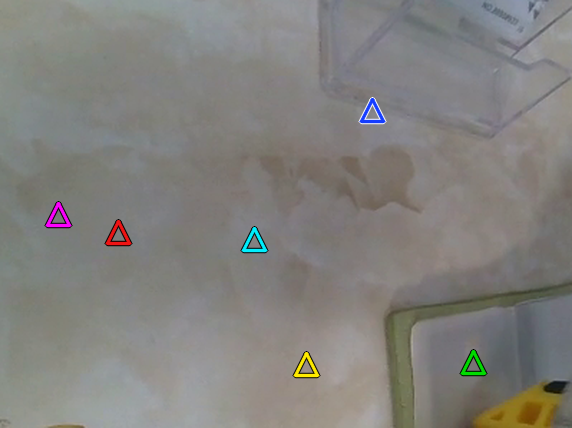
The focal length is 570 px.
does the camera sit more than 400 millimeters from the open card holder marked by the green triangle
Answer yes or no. No.
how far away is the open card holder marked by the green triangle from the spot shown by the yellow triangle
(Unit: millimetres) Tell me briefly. ~85 millimeters
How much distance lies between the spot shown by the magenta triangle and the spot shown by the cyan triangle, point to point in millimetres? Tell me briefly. Straight line: 61 millimeters.
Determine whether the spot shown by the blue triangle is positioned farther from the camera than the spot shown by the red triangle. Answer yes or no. Yes.
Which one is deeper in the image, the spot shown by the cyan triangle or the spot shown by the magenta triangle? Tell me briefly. Farther: the spot shown by the cyan triangle
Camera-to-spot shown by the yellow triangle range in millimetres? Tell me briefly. Its depth is about 195 millimeters.
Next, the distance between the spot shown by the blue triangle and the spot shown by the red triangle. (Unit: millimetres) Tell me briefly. roughly 114 millimeters
